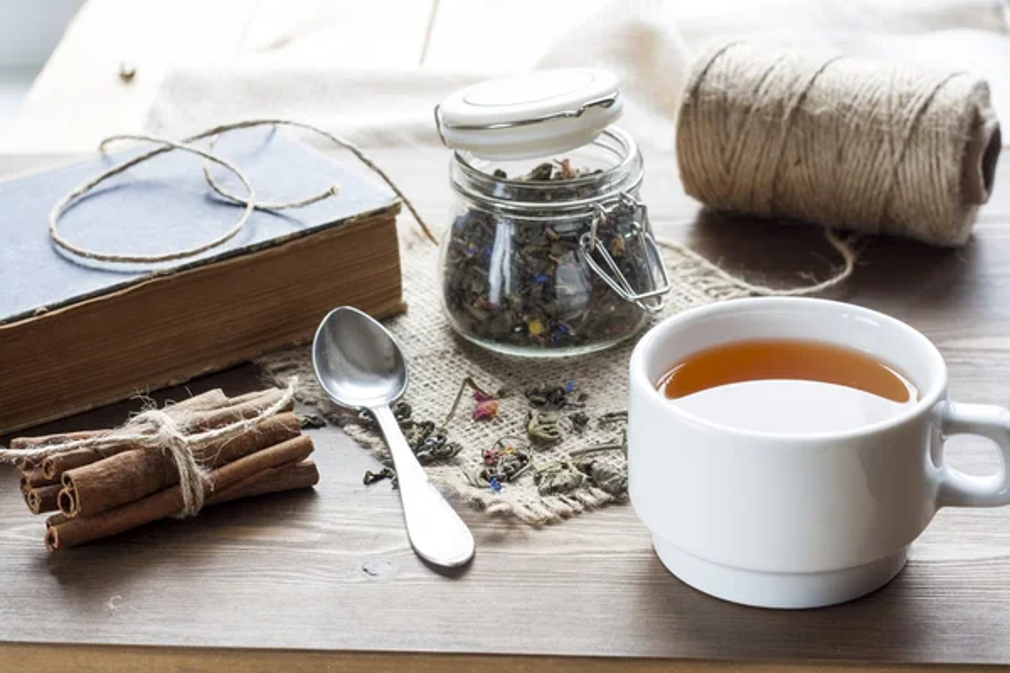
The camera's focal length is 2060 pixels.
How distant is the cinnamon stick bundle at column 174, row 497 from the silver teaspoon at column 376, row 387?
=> 0.094 metres
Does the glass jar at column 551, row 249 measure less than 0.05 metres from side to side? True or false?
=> false
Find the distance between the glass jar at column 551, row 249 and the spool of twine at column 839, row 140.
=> 0.144 metres
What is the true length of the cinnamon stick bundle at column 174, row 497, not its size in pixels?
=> 0.087 metres
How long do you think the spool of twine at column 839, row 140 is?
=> 0.122 metres
